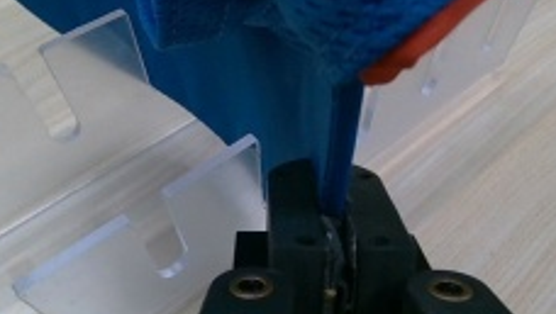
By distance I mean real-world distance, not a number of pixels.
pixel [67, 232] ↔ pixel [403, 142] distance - 14.1 cm.
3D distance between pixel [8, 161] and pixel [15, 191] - 1.5 cm.
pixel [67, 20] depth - 18.9 cm.
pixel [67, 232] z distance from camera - 19.3 cm.
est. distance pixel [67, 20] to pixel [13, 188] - 6.2 cm.
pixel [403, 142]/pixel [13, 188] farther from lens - Pixel [403, 142].
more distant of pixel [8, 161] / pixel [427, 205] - Pixel [427, 205].
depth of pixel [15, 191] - 18.4 cm.
